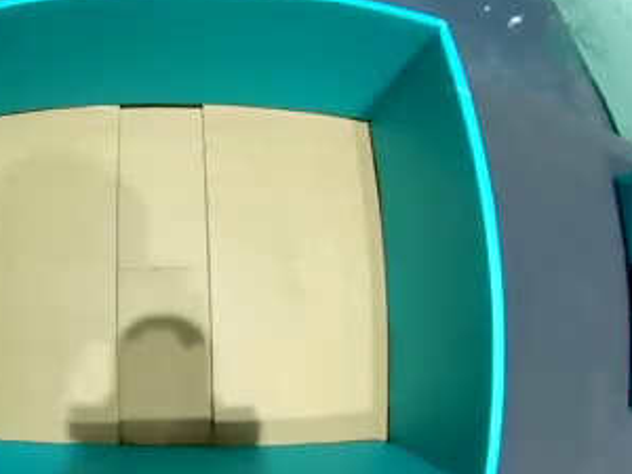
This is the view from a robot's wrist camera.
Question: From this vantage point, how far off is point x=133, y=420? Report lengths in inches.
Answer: about 11.0 in

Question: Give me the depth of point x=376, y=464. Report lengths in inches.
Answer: about 10.6 in

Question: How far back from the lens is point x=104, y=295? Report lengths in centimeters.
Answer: about 29.2 cm

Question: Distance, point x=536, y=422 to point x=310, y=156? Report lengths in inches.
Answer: about 13.5 in

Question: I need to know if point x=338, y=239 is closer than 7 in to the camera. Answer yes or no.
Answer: no

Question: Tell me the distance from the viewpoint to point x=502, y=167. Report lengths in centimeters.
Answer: about 44.0 cm

